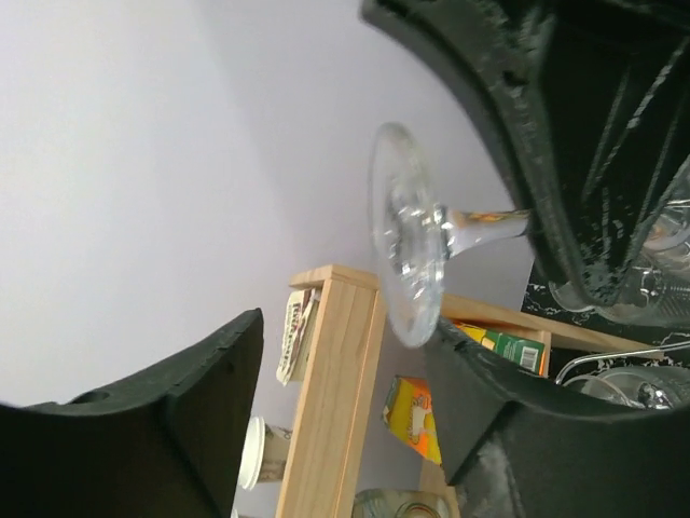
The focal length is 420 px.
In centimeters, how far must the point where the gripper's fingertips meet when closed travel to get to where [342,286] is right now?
25.1

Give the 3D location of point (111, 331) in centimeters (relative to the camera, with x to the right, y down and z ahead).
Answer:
(-31.7, 9.3, 56.2)

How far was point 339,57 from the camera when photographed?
657 mm

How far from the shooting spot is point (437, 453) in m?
0.469

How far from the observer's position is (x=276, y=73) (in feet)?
2.061

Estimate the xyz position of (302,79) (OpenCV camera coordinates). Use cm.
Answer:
(-6.8, -28.1, 64.1)

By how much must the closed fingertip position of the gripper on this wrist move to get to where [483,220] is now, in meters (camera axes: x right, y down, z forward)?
(0.045, -0.032, -0.018)

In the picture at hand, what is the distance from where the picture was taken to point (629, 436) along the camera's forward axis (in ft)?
0.140

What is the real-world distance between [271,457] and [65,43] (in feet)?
1.886

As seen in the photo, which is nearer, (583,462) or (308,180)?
(583,462)

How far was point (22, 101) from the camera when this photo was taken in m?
0.526

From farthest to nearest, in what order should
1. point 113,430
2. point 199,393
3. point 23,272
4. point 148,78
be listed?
point 148,78 → point 23,272 → point 199,393 → point 113,430

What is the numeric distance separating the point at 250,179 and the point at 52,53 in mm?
292

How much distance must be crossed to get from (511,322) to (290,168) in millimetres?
384

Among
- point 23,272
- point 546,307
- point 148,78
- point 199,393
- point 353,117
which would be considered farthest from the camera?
point 546,307

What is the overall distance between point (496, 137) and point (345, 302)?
28.3cm

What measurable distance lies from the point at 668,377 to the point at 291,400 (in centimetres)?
50.6

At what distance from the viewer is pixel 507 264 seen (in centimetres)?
79.4

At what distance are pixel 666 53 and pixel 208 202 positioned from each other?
22.39 inches

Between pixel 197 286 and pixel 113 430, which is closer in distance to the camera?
pixel 113 430

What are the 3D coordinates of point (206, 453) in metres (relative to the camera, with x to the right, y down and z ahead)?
(-0.027, 0.037, 0.081)

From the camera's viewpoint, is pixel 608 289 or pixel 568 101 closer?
pixel 568 101

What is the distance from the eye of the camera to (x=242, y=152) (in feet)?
2.027

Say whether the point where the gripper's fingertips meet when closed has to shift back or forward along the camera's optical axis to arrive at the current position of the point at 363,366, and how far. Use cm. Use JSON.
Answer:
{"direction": "forward", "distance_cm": 25.3}

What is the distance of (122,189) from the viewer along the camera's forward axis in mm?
564

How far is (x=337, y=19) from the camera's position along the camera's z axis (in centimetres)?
65.2

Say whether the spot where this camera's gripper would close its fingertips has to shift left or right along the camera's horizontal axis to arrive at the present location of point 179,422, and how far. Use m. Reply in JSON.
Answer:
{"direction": "left", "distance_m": 0.025}
